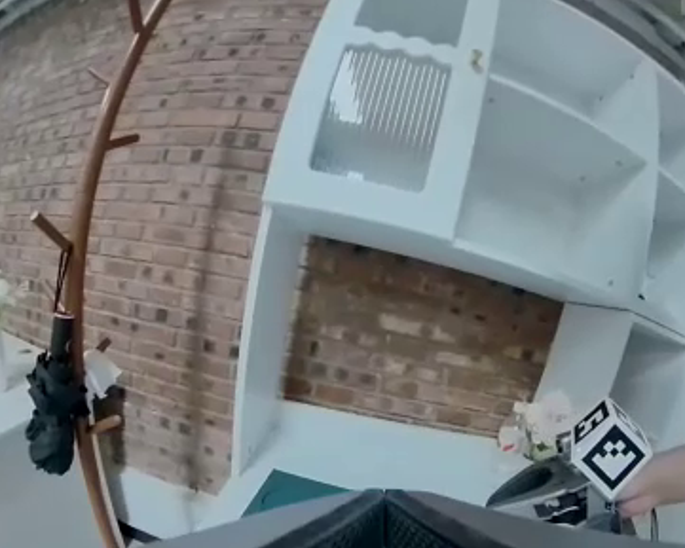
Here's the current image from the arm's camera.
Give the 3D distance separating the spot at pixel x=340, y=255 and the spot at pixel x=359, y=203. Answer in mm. 335 millimeters
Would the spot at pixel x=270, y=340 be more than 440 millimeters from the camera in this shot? yes
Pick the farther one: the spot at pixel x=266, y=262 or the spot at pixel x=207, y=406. the spot at pixel x=207, y=406
